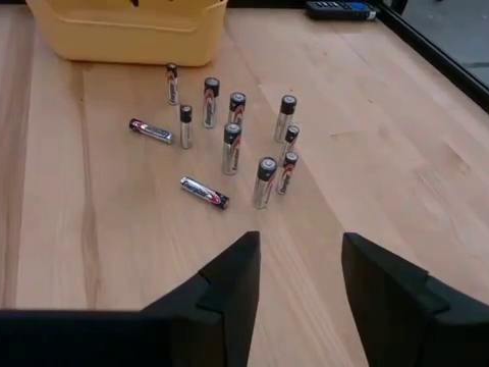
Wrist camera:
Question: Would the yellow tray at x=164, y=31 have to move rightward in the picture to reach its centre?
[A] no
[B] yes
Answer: [B]

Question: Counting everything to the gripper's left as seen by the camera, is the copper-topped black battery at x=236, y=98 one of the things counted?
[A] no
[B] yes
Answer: [B]

